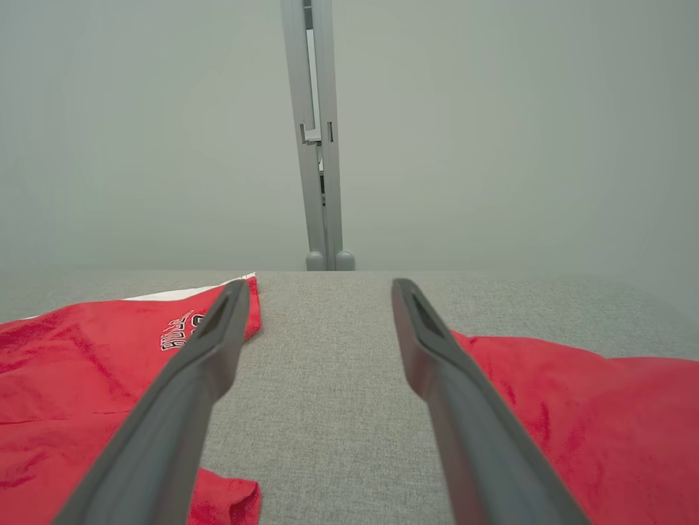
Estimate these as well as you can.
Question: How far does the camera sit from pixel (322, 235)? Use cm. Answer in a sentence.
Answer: Relative to the camera, pixel (322, 235) sits at a depth of 72.5 cm.

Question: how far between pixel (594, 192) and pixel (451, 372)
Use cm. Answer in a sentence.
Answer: distance from pixel (594, 192) to pixel (451, 372) is roughly 69.2 cm

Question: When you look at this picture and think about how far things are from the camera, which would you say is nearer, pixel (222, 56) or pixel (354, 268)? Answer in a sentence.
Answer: Between pixel (222, 56) and pixel (354, 268), the one more in the foreground is pixel (222, 56).

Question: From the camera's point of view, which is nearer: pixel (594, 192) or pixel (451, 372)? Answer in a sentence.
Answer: Looking at pixel (594, 192) and pixel (451, 372), what sits nearer the lens is pixel (451, 372).

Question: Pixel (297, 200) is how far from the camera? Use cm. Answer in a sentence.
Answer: Pixel (297, 200) is at a depth of 68.8 cm.

